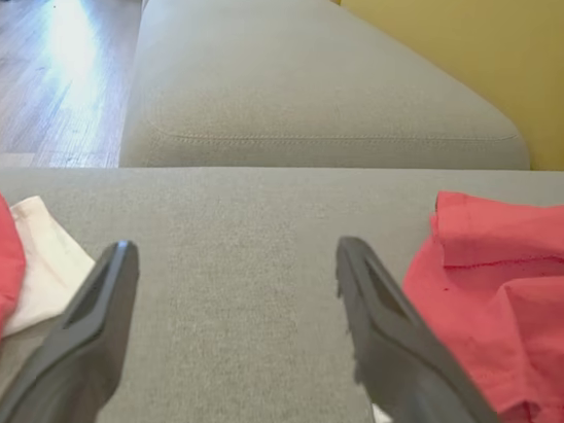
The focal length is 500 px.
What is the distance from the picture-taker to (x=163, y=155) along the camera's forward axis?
2.012ft

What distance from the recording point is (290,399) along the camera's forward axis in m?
0.243

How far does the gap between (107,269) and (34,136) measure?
1405 millimetres

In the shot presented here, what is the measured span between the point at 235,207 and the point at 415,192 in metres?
0.157

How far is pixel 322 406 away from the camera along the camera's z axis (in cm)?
24.2

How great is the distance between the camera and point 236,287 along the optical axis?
0.305 metres

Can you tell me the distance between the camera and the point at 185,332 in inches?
10.65

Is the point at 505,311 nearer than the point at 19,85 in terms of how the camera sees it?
Yes

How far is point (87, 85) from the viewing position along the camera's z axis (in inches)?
67.19

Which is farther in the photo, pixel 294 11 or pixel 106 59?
pixel 106 59

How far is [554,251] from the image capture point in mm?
278

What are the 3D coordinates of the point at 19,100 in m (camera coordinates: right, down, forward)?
(-0.835, -0.355, 1.519)

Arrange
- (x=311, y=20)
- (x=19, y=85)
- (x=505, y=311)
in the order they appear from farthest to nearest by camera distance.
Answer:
(x=19, y=85)
(x=311, y=20)
(x=505, y=311)

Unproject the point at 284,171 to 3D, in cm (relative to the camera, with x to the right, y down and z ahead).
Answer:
(0.2, -3.7, 46.7)

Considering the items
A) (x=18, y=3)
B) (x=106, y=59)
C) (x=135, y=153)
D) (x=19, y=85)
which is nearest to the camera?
(x=135, y=153)

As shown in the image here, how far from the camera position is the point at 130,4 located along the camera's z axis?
2.925 meters

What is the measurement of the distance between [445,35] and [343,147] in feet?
1.648

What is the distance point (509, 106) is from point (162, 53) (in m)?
0.575

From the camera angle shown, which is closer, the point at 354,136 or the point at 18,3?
the point at 354,136

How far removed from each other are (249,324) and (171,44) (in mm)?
725

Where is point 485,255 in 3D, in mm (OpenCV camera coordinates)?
(115, 25, 297)

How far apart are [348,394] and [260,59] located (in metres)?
0.648

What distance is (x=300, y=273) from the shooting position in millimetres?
323
